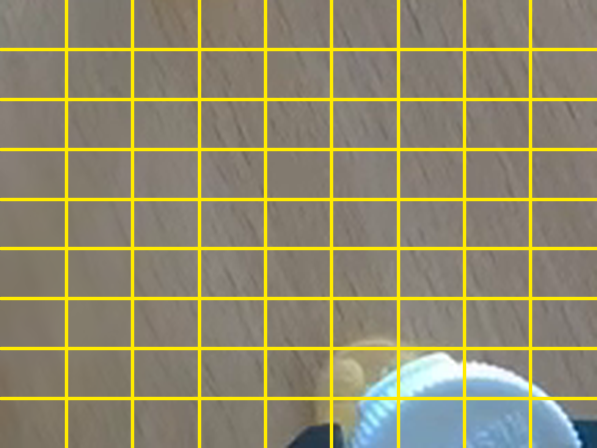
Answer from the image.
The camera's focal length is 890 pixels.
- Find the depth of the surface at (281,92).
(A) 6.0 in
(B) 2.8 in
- (A) 6.0 in
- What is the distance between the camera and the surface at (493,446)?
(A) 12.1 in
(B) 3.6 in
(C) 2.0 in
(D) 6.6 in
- (B) 3.6 in
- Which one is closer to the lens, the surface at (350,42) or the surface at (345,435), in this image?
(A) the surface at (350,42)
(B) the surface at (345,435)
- (B) the surface at (345,435)
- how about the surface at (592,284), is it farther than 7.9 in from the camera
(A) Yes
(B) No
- (B) No
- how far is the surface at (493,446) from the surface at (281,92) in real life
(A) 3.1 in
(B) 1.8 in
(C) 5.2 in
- (A) 3.1 in
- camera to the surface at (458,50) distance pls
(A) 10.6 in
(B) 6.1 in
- (B) 6.1 in
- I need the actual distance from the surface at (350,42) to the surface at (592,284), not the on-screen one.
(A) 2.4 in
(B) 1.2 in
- (A) 2.4 in
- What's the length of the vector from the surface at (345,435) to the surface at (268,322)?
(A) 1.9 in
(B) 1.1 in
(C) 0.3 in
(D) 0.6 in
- (A) 1.9 in
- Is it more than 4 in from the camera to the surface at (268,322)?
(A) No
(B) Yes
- (B) Yes
